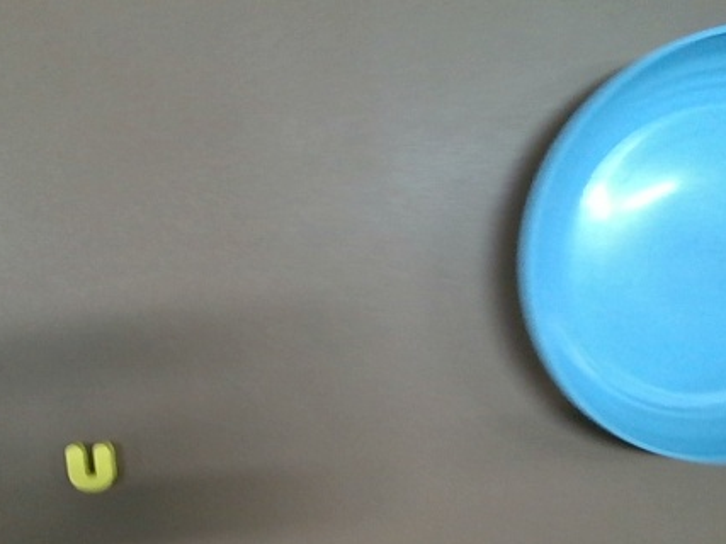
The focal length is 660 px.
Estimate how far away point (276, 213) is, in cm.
32.3
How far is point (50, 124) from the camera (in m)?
0.32
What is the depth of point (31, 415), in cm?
34.5
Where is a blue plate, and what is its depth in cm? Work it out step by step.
Pixel: (672, 252)
Edges: (671, 45), (671, 454)
Apparent span = 454 − 45 = 409 px
Real span ≈ 18.7 cm
Depth = focal length × real span ÷ apparent span = 660 × 18.7 ÷ 409 = 30.2 cm
